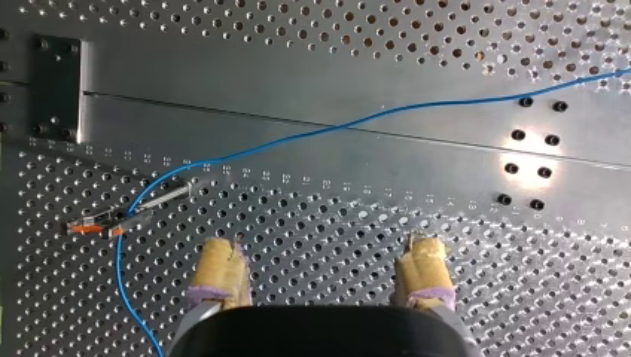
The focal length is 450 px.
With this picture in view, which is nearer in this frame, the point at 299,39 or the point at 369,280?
the point at 299,39

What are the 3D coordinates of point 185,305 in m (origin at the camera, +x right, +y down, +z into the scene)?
(-0.138, 0.120, 0.469)

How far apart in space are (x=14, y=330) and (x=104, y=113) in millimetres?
266

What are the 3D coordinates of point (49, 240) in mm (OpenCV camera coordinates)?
(-279, 51, 469)

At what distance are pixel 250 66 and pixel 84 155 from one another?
7.54 inches

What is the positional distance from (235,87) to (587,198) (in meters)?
0.343

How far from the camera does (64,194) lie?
0.459 metres

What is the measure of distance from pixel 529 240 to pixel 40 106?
0.489 metres

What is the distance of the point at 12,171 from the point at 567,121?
54.1 cm

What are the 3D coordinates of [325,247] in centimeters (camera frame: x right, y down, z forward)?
(0.8, 5.6, 44.5)

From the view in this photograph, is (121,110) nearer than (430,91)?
No

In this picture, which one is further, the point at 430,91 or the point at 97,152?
the point at 97,152

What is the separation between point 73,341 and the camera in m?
0.487

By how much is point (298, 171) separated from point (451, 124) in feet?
0.492

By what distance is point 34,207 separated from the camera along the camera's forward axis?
464mm

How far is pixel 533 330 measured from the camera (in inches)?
17.38

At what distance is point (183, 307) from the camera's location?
1.540ft

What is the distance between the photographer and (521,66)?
1.311ft

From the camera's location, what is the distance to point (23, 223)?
0.468 m

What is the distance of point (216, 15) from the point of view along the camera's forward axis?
415 millimetres

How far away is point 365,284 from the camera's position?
1.478ft
